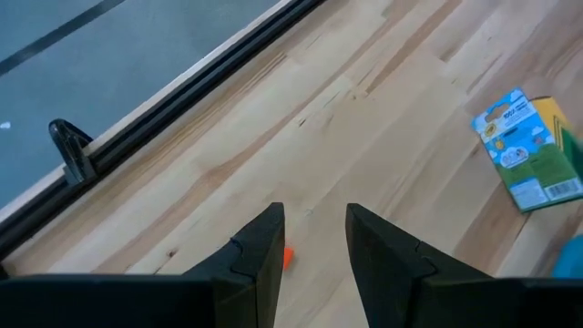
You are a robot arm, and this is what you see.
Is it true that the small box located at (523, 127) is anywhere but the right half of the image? no
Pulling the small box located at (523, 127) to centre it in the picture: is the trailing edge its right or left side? right
